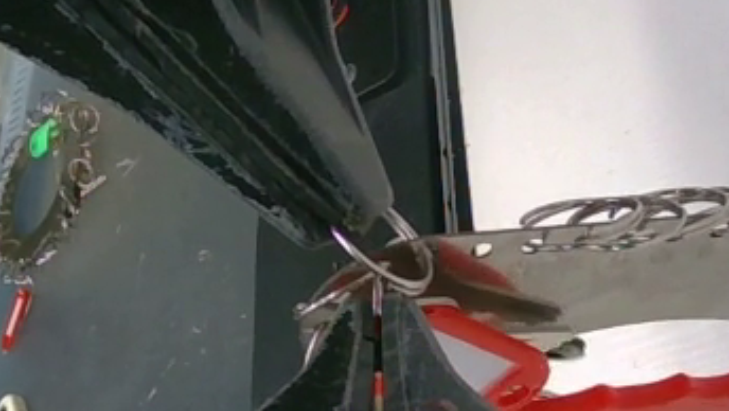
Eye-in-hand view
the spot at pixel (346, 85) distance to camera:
0.151 meters
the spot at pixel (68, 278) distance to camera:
0.686 meters
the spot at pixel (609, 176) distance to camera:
0.383 meters
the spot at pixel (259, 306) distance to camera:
0.518 meters
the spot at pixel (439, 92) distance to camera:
0.472 meters
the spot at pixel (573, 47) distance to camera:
0.419 meters
